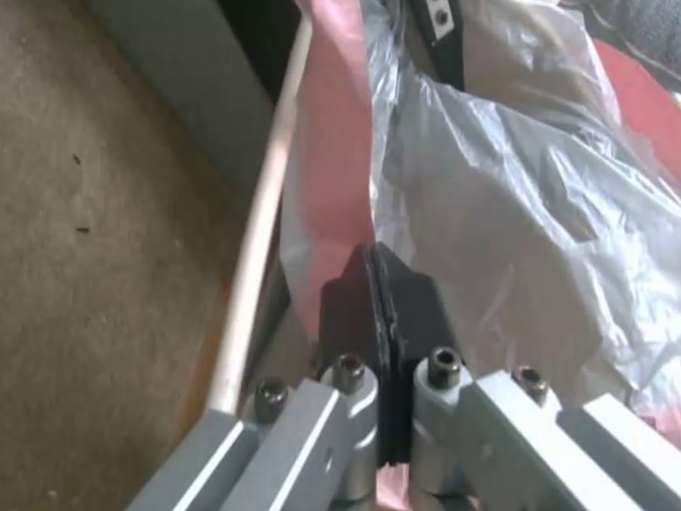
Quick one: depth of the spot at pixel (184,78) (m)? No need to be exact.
about 0.64 m

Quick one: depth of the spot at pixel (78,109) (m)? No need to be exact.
about 0.54 m

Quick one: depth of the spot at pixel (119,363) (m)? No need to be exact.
about 0.53 m

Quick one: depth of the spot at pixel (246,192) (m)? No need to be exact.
about 0.81 m

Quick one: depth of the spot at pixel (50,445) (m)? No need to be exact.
about 0.44 m

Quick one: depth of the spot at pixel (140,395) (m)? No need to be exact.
about 0.56 m

